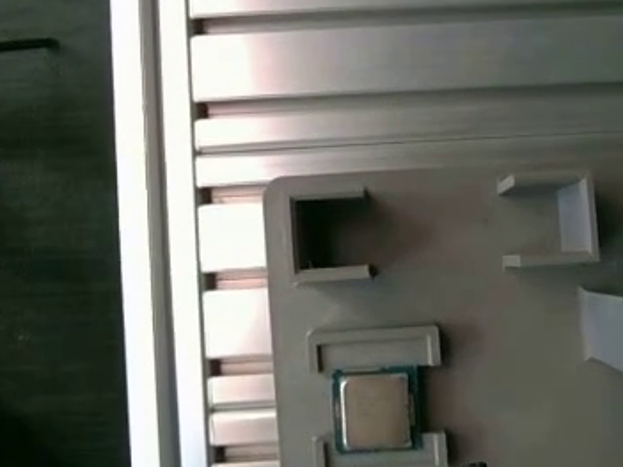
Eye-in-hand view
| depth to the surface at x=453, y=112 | 32.8 cm |
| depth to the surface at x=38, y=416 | 123.5 cm |
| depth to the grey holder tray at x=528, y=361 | 31.3 cm |
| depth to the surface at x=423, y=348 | 30.8 cm |
